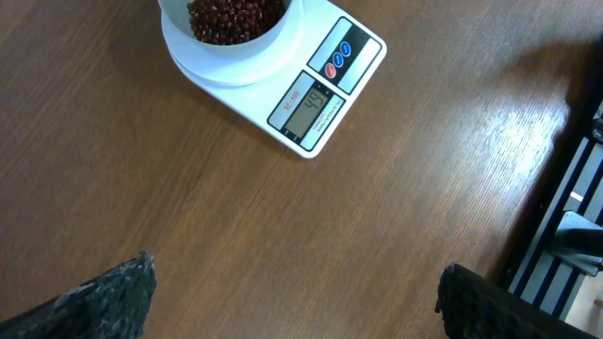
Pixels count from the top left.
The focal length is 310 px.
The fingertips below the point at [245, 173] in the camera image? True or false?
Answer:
true
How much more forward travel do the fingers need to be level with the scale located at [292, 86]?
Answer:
approximately 250 mm
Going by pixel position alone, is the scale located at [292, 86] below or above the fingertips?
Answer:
above
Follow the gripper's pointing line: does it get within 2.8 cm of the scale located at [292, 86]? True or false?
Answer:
true
